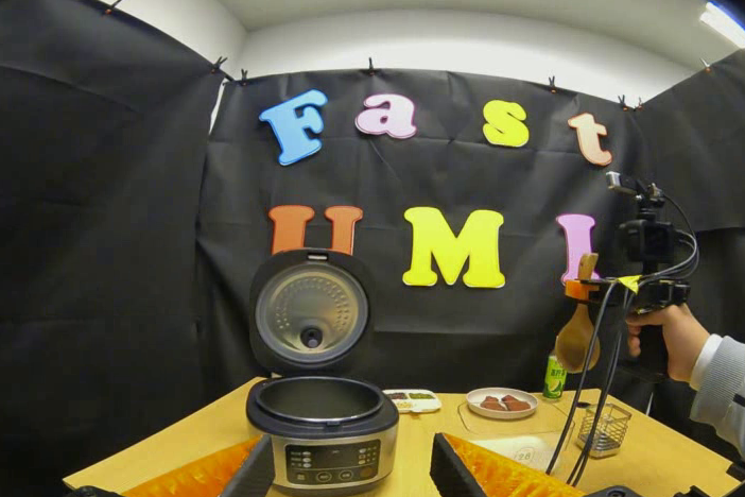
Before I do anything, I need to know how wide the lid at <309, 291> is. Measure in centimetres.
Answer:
19.2 cm wide.
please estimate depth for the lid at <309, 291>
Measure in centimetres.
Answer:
About 53.8 cm.
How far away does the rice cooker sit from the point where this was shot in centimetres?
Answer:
Somewhere near 40.5 cm.
